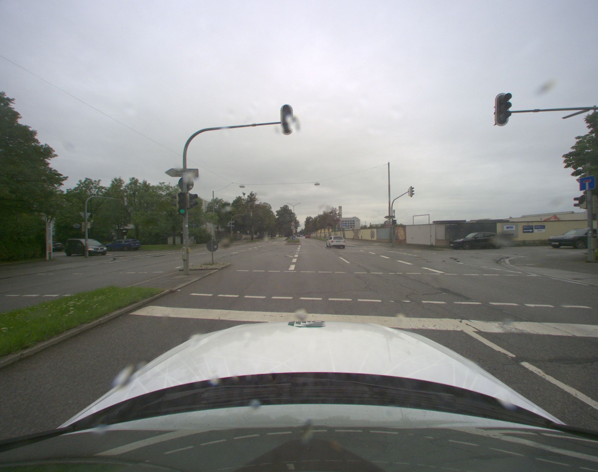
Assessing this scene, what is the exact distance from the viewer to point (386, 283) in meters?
6.98

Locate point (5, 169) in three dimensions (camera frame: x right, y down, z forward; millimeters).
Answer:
(-17342, -3874, 13698)

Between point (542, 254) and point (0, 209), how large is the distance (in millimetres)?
36427

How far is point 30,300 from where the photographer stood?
6.15 m

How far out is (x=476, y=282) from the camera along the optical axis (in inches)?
277

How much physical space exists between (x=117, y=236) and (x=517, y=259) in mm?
66933

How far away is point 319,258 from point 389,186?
22.4 m

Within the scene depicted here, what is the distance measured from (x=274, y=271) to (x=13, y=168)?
17.9 metres

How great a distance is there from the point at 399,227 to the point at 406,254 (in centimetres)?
1350

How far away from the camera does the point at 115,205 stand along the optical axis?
33.1 m

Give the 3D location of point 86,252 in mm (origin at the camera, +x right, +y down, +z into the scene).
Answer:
(-18989, 1428, 20590)

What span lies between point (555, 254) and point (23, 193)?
3376 centimetres

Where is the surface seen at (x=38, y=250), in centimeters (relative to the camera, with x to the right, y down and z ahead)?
(-1877, 102, 1666)

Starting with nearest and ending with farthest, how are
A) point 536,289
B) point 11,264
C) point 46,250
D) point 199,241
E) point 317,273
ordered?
point 536,289 < point 317,273 < point 11,264 < point 46,250 < point 199,241

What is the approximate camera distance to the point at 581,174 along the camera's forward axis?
38.5ft

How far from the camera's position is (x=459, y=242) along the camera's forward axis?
70.4ft

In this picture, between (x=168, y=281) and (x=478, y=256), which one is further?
(x=478, y=256)

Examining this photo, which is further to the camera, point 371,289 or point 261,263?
point 261,263

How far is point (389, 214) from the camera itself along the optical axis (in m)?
31.3

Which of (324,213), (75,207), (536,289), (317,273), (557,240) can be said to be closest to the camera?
(536,289)

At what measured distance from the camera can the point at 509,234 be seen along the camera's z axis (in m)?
24.3

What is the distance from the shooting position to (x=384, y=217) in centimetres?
2620

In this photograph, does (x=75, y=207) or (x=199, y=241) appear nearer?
(x=75, y=207)
